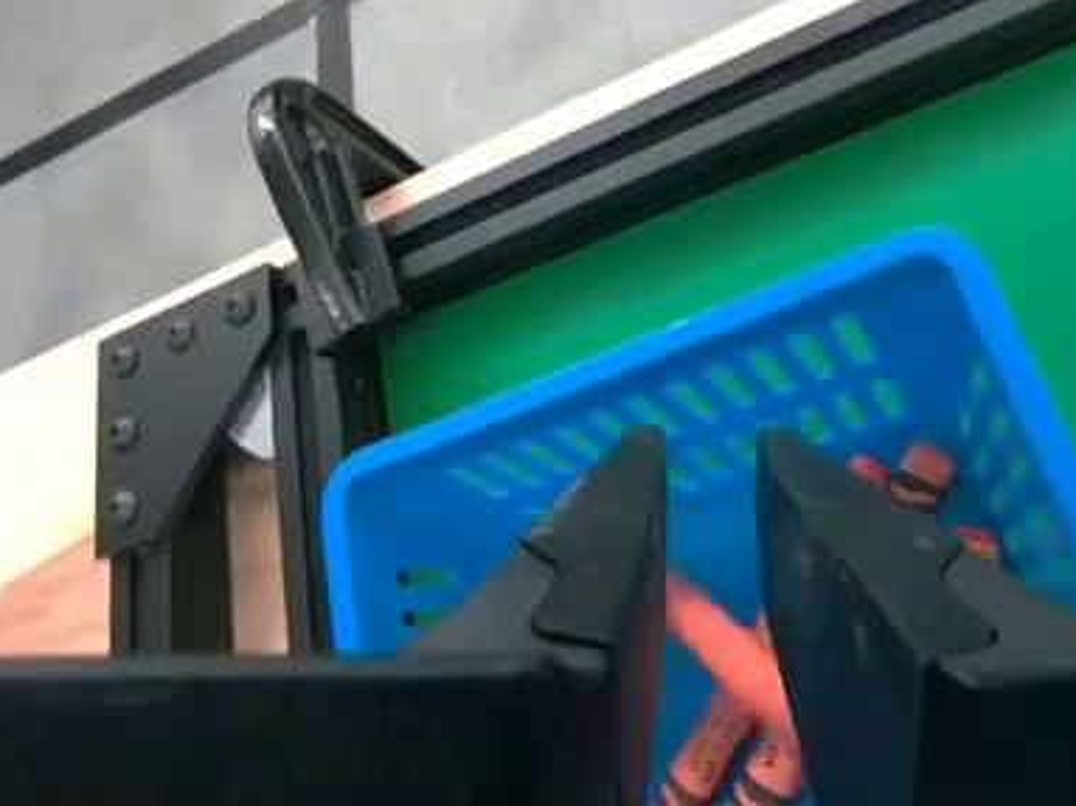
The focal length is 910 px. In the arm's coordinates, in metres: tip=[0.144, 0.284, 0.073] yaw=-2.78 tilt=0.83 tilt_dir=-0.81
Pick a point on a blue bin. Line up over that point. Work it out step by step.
Blue bin: pixel (847, 360)
Spot straight below the gripper: (840, 549)
Error right in the image: about 0.010 m
Error up in the image: about 0.025 m
Image right, in the arm's axes = (cos(yaw), sin(yaw)) = (cos(-2.78), sin(-2.78)) = (-0.935, -0.354)
Image up, in the arm's axes = (-sin(yaw), cos(yaw)) = (0.354, -0.935)
Move = error right * image right + error up * image up = 0.010 * (-0.935, -0.354) + 0.025 * (0.354, -0.935) = (-0.001, -0.027) m
New position = tip + move = (0.144, 0.284) + (-0.001, -0.027) = (0.143, 0.257) m
Distance to move = sqrt((-0.001)^2 + (-0.027)^2) = 0.027 m
Lined up before moving (within 0.02 m)? 0.027 >= 0.02, so no
